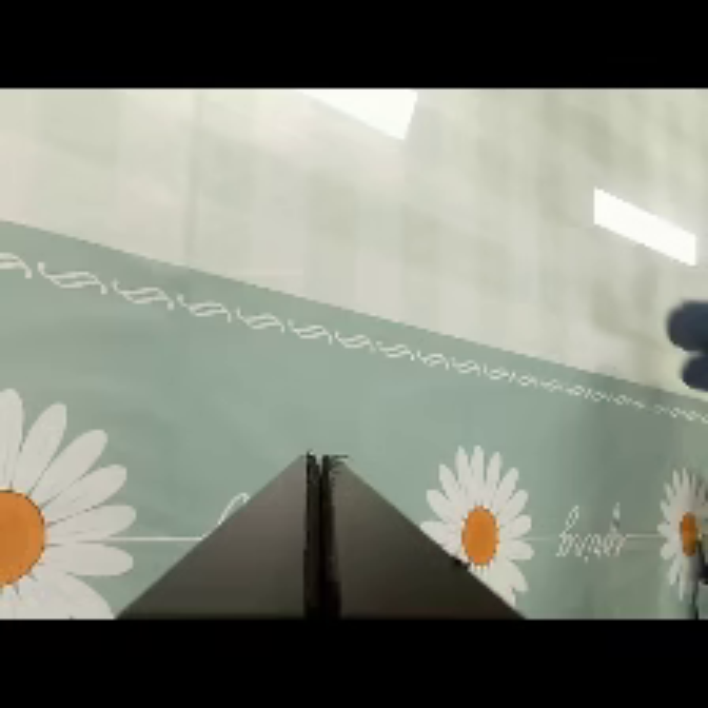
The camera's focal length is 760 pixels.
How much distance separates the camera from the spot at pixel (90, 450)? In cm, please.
33.5
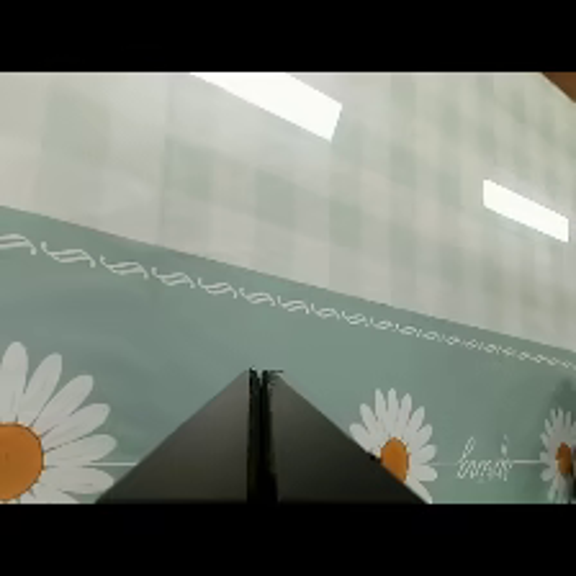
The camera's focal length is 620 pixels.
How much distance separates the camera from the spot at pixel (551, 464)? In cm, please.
68.9
